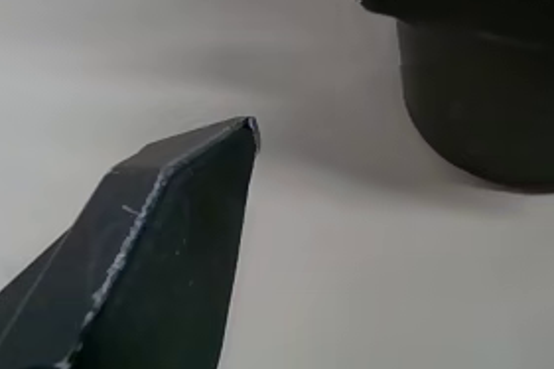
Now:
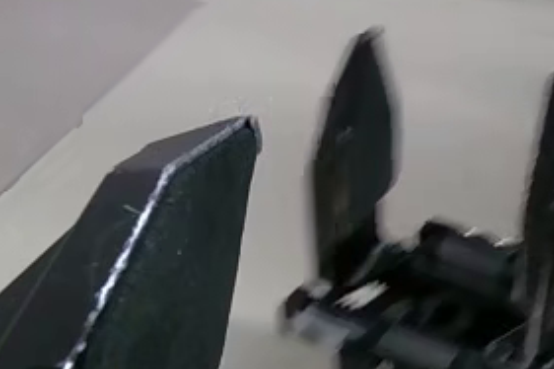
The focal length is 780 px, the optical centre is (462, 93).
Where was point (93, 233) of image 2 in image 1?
on the gripper
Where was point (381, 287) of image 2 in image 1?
out of view
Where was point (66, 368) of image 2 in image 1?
on the gripper
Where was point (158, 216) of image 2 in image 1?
on the gripper
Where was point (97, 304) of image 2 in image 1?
on the gripper
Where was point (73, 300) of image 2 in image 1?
on the gripper
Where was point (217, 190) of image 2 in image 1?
on the gripper
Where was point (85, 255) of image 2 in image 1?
on the gripper
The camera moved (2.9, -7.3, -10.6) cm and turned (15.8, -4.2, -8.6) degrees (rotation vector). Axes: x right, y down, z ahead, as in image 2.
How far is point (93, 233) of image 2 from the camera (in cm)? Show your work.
In image 1: it moves with the camera, so can't triangulate
Estimated depth ≈ 6.9 cm
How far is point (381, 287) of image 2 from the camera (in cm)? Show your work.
In image 1: out of view, so can't triangulate
Estimated depth ≈ 21.8 cm
